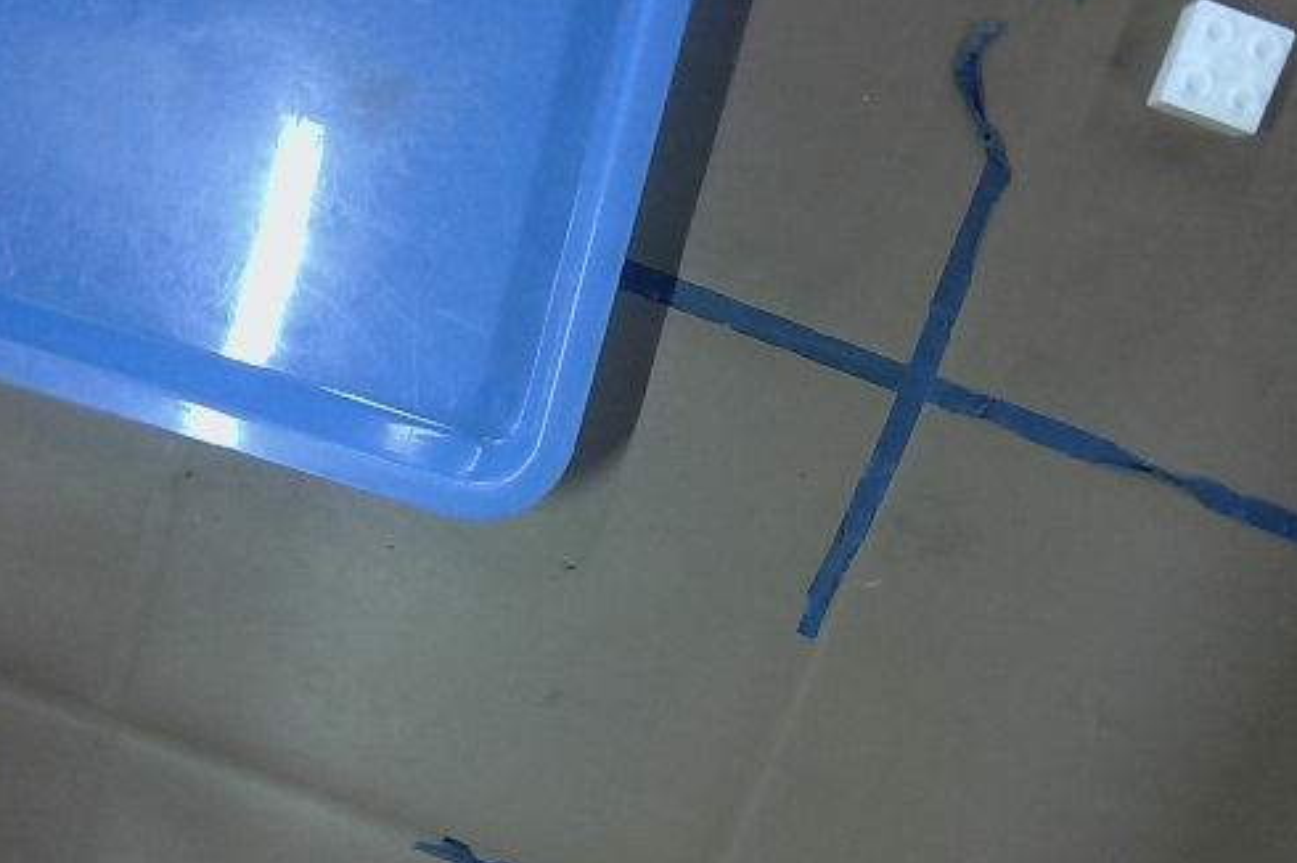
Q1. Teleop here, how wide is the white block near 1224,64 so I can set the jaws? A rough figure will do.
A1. 4 cm

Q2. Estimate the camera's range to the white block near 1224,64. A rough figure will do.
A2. 40 cm

